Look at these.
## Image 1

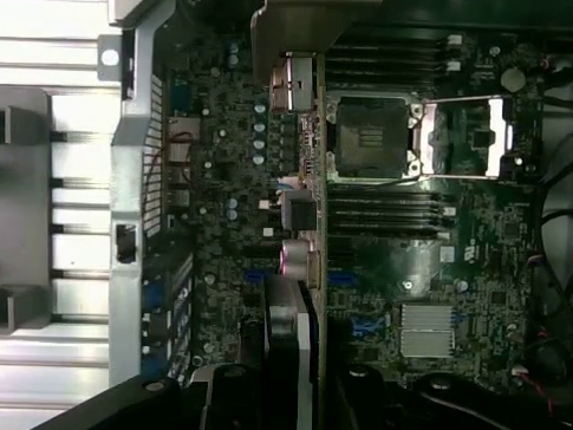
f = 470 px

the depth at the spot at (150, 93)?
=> 238 mm, roughly.
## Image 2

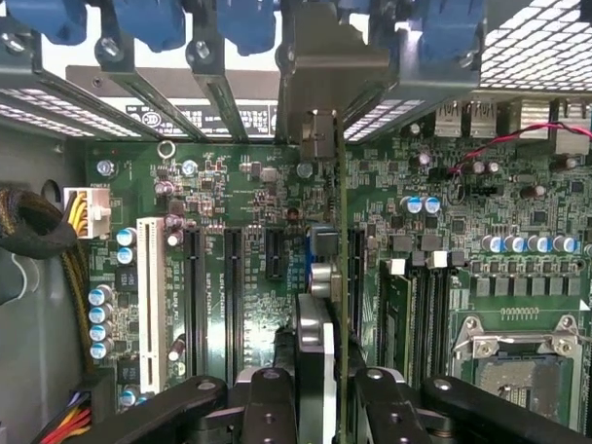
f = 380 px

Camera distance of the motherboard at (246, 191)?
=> Around 196 mm.
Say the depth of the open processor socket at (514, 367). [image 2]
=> Approximately 209 mm.
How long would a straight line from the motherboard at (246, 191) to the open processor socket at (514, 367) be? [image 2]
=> Somewhere around 175 mm.
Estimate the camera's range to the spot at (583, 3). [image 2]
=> Maybe 74 mm.
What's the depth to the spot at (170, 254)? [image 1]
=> Around 309 mm.
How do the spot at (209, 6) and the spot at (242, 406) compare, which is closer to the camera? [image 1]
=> The closer one is the spot at (242, 406).
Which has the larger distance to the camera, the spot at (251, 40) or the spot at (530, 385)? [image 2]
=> Looks like the spot at (530, 385).
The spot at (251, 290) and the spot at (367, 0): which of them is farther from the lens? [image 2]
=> The spot at (251, 290), by depth.
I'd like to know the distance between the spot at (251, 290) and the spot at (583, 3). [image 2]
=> Roughly 167 mm.
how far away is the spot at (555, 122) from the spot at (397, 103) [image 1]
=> roughly 137 mm
